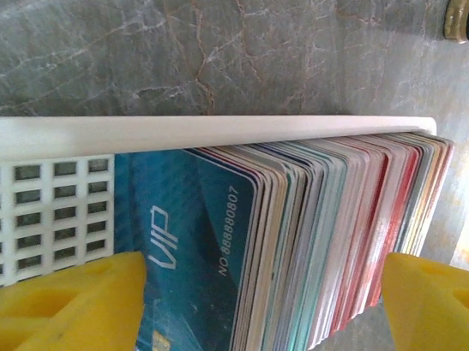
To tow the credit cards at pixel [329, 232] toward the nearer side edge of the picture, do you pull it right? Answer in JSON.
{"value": "yes"}
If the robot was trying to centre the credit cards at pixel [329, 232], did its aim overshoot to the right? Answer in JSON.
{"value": "no"}
